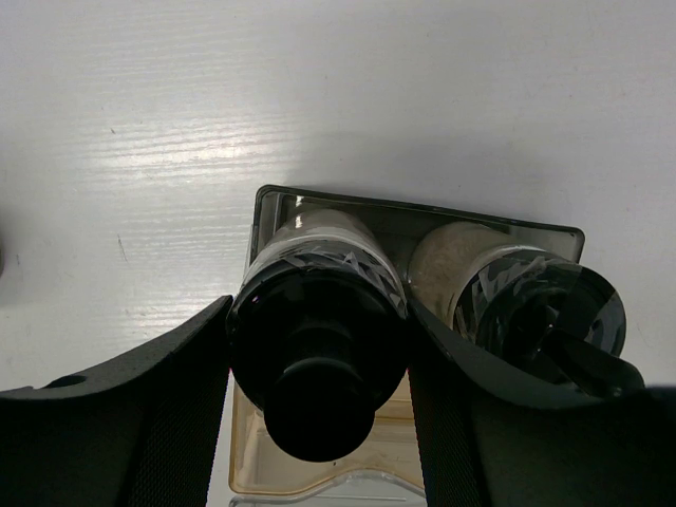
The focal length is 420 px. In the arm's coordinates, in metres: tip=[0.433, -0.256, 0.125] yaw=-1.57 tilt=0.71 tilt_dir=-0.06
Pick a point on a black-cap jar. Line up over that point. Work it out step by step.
Black-cap jar: at (317, 349)
Where the gripper would land: (319, 305)
Error right in the picture: about -0.001 m
Error up in the picture: about 0.002 m
Picture right, in the arm's axes = (cos(yaw), sin(yaw)) = (cos(-1.57), sin(-1.57)) = (0.001, -1.000)
Picture up, in the arm's axes = (-sin(yaw), cos(yaw)) = (1.000, 0.001)
Move = error right * picture right + error up * picture up = -0.001 * (0.001, -1.000) + 0.002 * (1.000, 0.001) = (0.002, 0.001) m
New position = tip + move = (0.433, -0.256) + (0.002, 0.001) = (0.435, -0.255) m
Length of the move = sqrt(0.002^2 + 0.001^2) = 0.002 m
Lined up before moving (within 0.02 m)? 0.002 < 0.02, so yes
